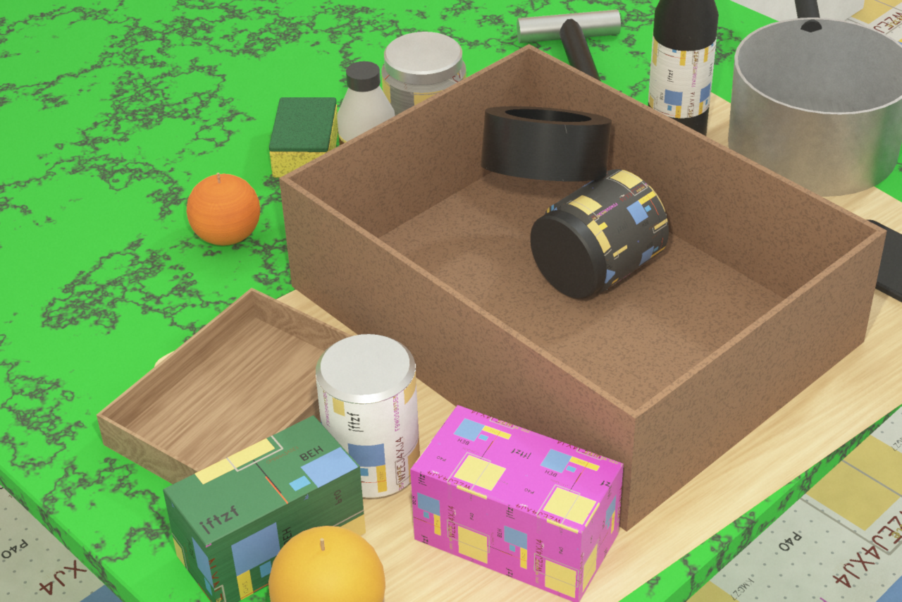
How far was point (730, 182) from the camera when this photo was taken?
1334mm

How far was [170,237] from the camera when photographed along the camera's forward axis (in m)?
1.442

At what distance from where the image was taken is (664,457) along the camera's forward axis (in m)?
1.145

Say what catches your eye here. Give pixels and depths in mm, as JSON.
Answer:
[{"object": "can", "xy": [371, 408], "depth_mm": 1123}]

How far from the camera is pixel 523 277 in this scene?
138.2cm

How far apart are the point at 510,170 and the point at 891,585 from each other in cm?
96.2

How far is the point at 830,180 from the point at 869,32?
17.0 cm

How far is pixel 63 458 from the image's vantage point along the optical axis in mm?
1231

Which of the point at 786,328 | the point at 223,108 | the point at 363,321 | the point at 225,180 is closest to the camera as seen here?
the point at 786,328

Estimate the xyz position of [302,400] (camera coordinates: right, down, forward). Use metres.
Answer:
(-0.122, 0.081, 1.270)

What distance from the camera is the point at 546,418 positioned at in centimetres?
116.9

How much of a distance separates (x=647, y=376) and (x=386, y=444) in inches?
9.94

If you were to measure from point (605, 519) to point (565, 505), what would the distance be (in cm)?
4.6

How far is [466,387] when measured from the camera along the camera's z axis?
123.6cm

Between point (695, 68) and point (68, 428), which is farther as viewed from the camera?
point (695, 68)

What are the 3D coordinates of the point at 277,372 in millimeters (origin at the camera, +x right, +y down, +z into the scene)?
(-145, 60, 1296)

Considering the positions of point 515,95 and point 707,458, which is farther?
point 515,95

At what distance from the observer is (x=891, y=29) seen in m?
2.993
